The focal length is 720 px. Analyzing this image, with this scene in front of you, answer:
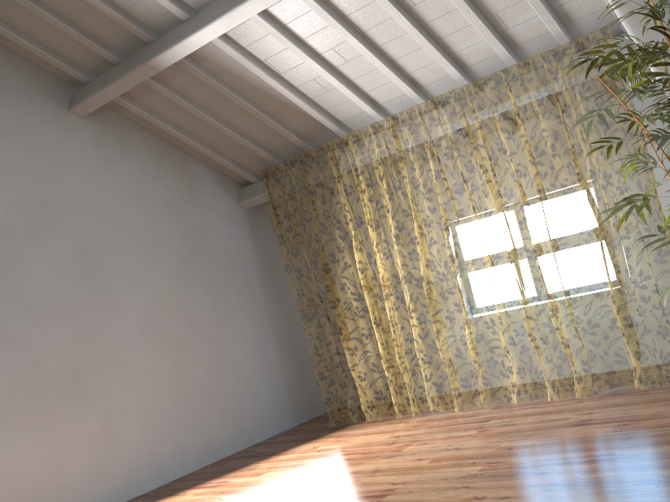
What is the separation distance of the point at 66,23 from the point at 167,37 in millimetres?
793

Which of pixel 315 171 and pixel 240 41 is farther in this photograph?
pixel 315 171

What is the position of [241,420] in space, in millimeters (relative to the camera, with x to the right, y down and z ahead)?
(-881, 1605, 6877)

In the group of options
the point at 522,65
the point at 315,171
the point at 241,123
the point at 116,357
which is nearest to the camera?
the point at 116,357

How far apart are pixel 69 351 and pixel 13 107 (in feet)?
6.54

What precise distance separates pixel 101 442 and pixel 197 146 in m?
2.83

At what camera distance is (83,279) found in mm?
5893

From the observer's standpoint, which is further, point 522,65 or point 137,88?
point 522,65

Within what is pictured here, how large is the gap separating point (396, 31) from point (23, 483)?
4253 millimetres

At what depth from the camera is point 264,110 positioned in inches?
253

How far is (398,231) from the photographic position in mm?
15723

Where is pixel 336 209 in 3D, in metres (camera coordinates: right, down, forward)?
(0.03, -0.97, 17.00)

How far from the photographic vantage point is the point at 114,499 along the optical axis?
5.66 metres

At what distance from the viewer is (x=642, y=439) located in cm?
391

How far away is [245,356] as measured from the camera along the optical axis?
7106 millimetres

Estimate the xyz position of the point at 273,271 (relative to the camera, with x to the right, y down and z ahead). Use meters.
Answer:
(-0.66, 0.22, 7.72)

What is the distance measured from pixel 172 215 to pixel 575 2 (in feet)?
12.9

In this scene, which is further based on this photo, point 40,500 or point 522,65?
point 522,65

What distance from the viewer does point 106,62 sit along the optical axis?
595cm

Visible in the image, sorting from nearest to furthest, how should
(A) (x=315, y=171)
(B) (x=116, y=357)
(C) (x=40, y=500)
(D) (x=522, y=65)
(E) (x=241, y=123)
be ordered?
(C) (x=40, y=500), (B) (x=116, y=357), (E) (x=241, y=123), (D) (x=522, y=65), (A) (x=315, y=171)

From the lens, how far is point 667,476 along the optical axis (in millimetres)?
3255

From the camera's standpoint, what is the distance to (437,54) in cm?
554

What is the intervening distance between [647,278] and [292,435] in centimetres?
748
